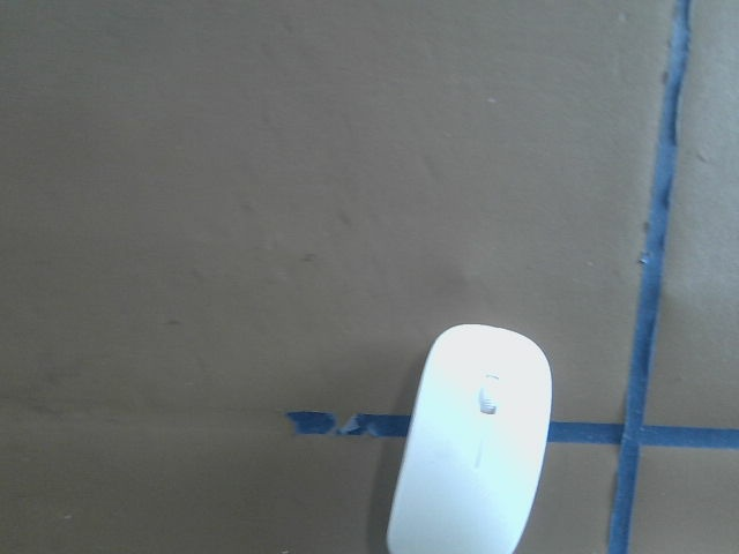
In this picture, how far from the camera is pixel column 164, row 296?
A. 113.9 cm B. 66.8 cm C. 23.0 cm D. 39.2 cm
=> C
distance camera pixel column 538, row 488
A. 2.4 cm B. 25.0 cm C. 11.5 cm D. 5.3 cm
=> B
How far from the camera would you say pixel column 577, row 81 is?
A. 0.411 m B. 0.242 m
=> B
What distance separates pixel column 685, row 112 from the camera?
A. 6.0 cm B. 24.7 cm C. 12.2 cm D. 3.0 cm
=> B
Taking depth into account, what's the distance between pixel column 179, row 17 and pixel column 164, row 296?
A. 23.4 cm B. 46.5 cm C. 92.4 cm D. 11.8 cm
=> D
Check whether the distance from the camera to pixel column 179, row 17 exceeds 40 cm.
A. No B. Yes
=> A
